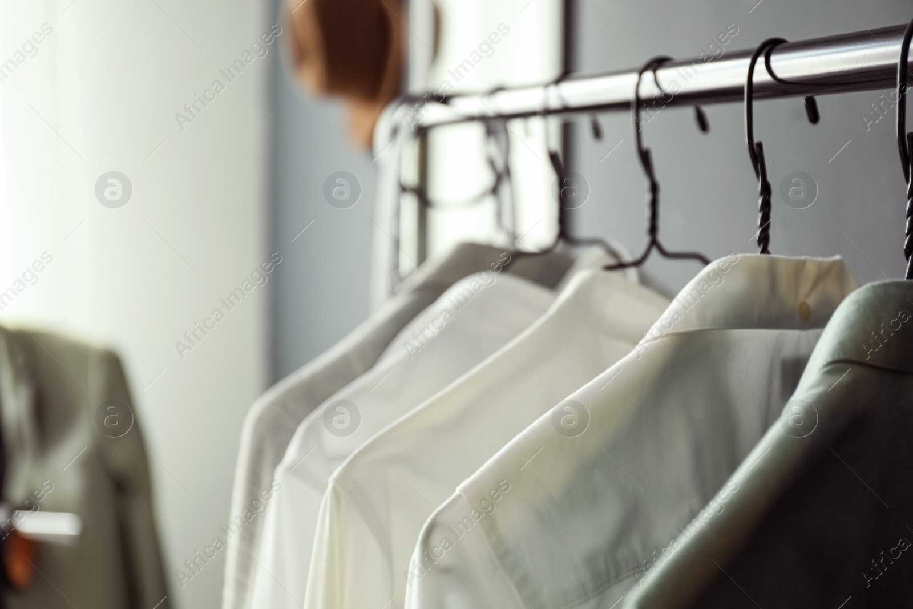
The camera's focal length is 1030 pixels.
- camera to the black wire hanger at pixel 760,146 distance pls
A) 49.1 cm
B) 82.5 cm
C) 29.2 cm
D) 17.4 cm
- A
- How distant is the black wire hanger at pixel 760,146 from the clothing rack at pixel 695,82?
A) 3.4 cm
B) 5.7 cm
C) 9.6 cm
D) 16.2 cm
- B
